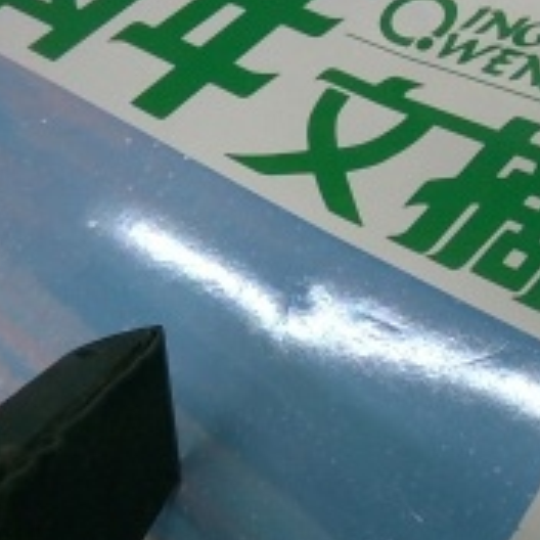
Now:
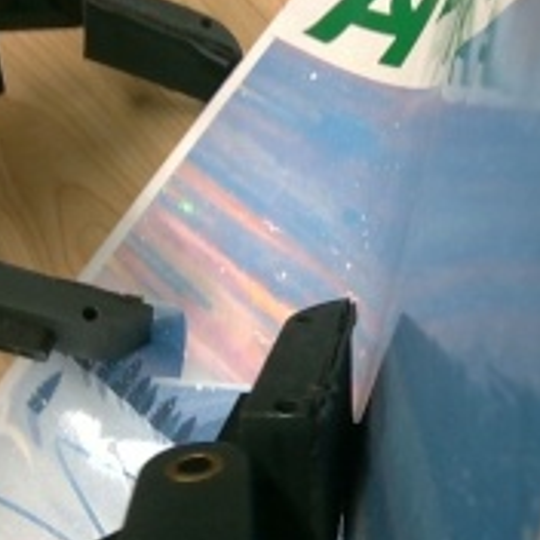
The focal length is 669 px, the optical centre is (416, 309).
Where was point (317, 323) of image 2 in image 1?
on the gripper
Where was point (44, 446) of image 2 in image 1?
out of view
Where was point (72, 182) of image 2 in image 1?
out of view
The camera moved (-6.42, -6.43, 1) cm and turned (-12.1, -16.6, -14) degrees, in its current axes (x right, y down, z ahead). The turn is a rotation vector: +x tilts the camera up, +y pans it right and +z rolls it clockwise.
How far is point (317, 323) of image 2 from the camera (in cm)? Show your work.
Same point in image 1: it moves with the camera, so can't triangulate
Depth by eye ≈ 9.7 cm
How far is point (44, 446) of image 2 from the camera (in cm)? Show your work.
Same point in image 1: out of view, so can't triangulate
Depth by eye ≈ 15.4 cm
